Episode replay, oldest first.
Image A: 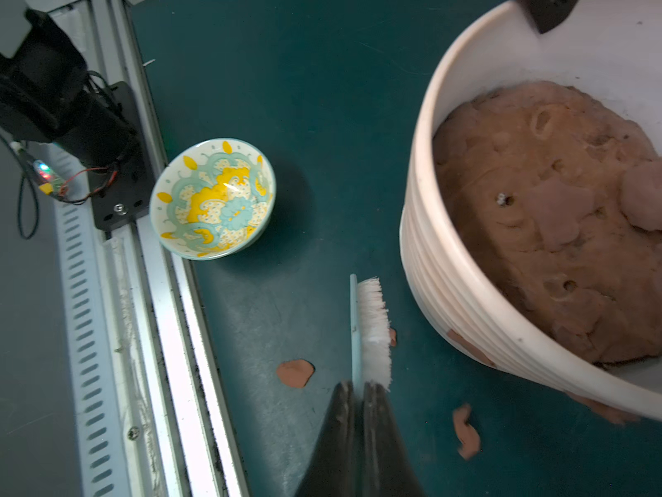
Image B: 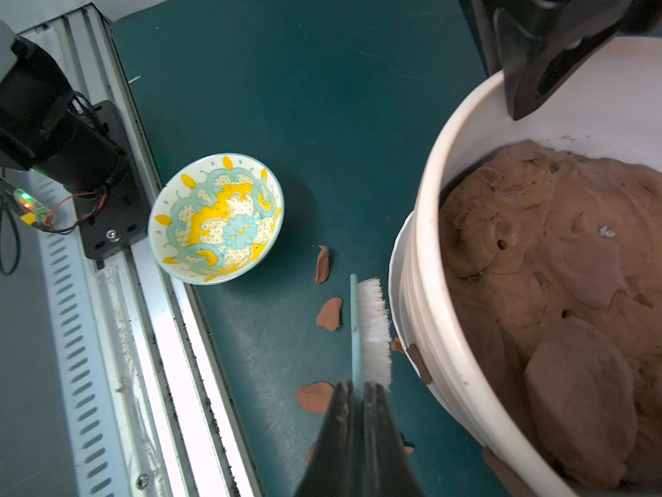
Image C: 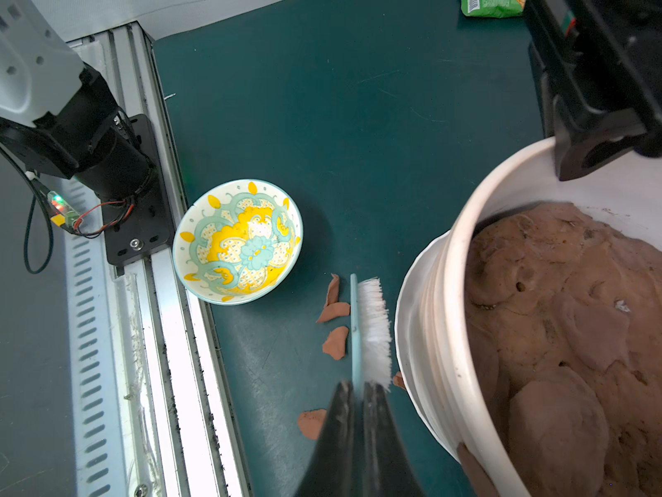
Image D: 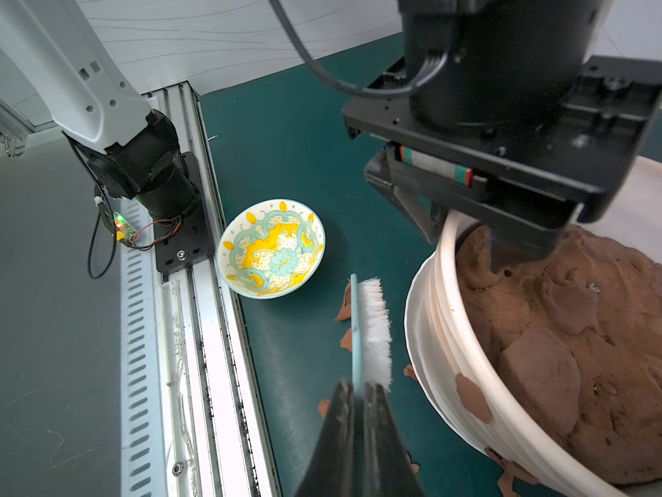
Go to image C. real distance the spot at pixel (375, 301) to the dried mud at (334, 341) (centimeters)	19
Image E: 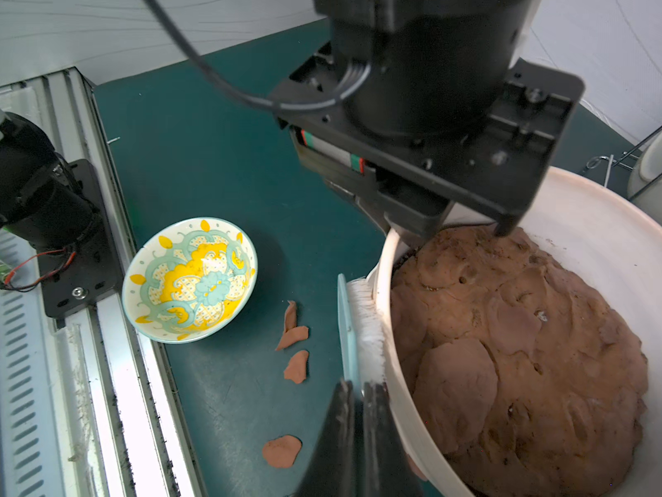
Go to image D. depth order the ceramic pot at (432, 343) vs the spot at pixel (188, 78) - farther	spot at pixel (188, 78)
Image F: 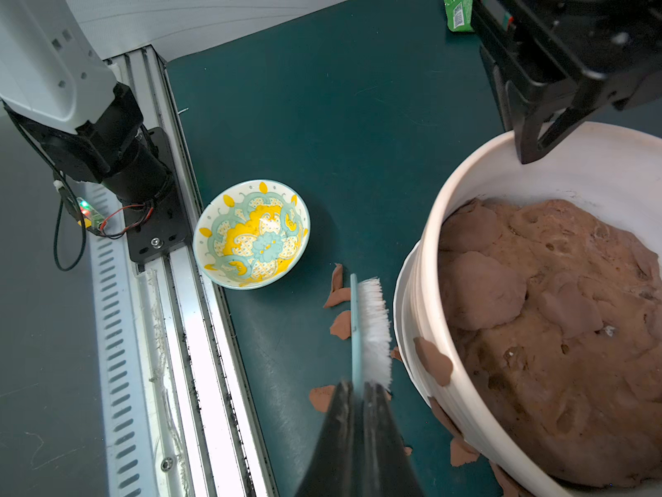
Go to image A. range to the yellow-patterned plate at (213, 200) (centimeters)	34
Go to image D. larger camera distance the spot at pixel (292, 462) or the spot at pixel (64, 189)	spot at pixel (64, 189)
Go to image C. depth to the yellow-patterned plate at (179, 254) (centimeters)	29
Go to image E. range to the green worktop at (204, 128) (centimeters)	46
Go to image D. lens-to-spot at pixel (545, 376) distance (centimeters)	16
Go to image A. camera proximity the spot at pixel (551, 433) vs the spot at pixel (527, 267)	spot at pixel (527, 267)
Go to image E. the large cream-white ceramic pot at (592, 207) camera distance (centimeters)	19
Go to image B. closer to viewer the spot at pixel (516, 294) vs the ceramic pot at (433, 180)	ceramic pot at (433, 180)
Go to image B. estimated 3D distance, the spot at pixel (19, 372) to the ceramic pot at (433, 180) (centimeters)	43
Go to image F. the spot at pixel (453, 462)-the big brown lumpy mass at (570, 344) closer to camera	big brown lumpy mass at (570, 344)
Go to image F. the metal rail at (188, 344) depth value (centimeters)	33
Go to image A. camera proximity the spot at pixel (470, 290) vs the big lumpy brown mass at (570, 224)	spot at pixel (470, 290)
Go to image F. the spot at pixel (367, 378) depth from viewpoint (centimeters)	9
